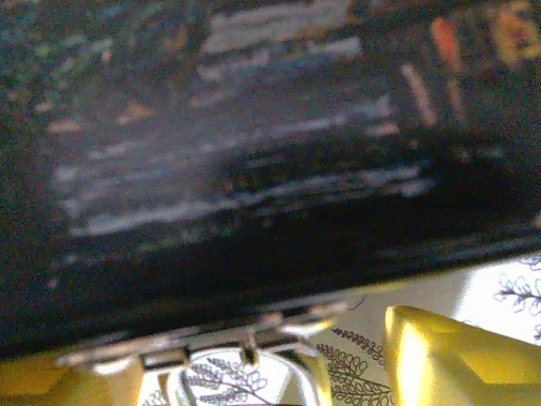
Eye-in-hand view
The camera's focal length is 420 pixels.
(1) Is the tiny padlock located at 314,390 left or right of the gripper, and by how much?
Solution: Close to 0.012 metres to the right.
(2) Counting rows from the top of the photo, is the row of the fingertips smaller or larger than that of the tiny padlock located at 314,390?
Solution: The row number is smaller for the fingertips.
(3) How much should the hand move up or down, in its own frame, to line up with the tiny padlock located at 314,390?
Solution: Looks like 0.017 metres down.
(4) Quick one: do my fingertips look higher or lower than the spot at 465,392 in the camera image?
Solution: In the camera image, the fingertips appear higher than the spot at 465,392.
